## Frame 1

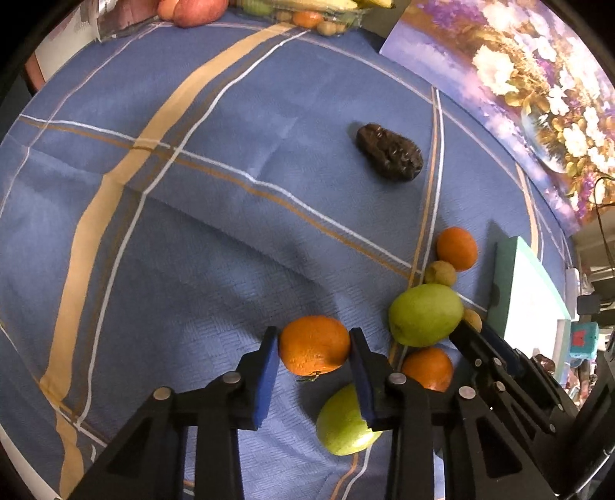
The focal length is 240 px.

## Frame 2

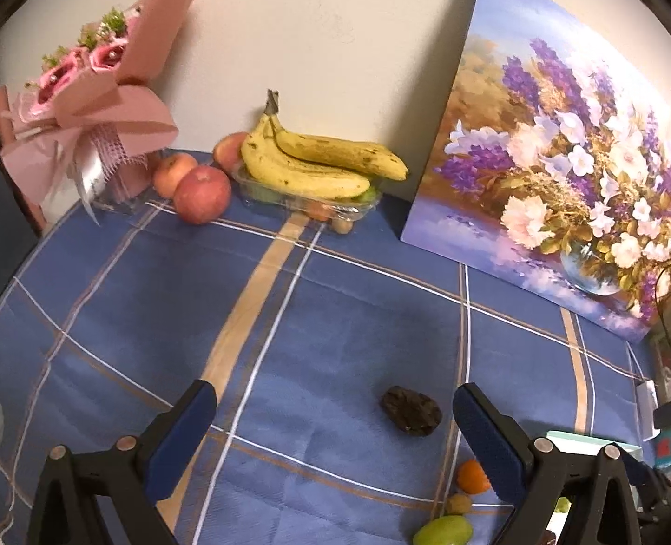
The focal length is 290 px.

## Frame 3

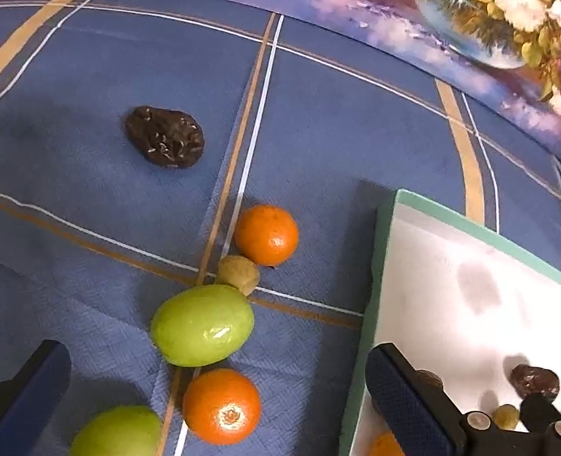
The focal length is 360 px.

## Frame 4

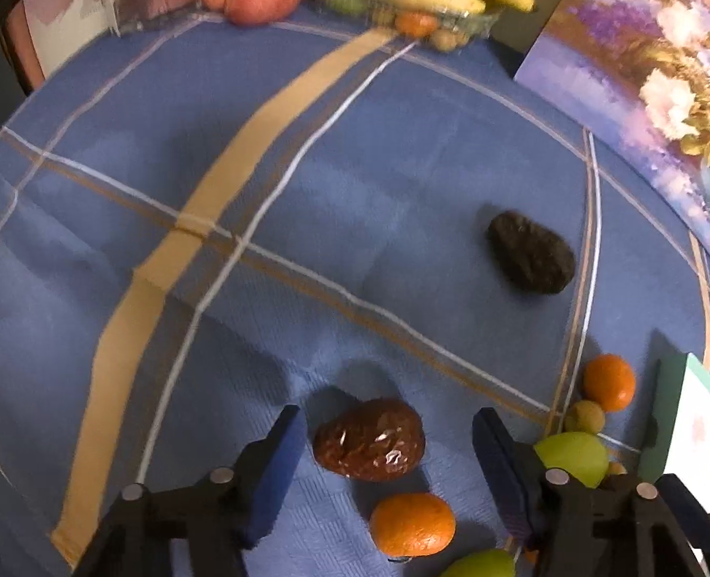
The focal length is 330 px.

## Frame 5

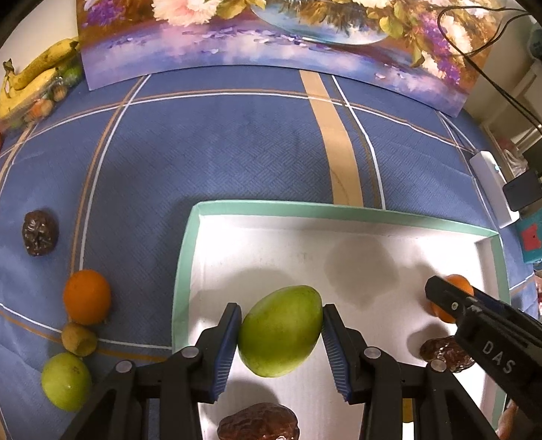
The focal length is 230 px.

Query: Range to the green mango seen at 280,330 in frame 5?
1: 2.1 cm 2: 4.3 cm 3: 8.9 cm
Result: 3
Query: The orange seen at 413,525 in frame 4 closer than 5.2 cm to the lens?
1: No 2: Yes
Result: 1
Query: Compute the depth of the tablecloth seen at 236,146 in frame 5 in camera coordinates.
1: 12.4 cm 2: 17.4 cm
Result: 2
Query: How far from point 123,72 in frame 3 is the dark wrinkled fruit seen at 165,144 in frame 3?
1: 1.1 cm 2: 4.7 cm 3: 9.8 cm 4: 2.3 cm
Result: 3
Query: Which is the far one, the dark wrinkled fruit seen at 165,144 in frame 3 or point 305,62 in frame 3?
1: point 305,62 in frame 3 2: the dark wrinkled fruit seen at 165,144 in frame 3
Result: 1
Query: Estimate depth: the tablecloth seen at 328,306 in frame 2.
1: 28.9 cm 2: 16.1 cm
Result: 1
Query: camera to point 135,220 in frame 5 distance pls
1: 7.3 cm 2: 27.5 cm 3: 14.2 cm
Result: 3
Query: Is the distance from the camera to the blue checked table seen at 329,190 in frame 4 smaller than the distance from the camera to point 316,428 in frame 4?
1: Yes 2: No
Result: 2
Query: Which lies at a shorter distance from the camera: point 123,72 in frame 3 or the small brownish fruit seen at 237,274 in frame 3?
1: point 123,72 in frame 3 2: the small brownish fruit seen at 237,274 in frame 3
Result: 2
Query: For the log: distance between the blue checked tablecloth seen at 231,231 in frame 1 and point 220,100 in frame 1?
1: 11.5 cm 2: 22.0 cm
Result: 1
